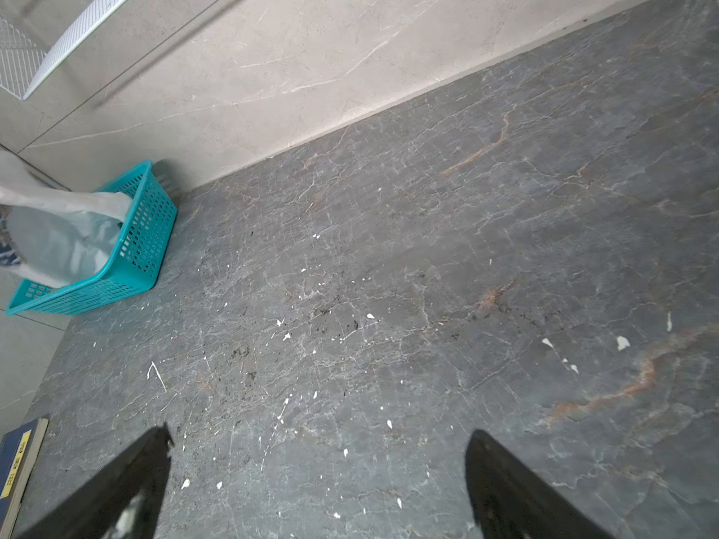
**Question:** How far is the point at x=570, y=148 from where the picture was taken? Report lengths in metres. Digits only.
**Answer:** 0.360

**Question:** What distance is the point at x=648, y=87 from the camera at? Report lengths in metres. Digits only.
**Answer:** 0.363

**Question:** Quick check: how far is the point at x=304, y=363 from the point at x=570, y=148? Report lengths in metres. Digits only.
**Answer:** 0.366

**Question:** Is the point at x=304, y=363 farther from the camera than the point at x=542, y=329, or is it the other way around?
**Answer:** point at x=304, y=363

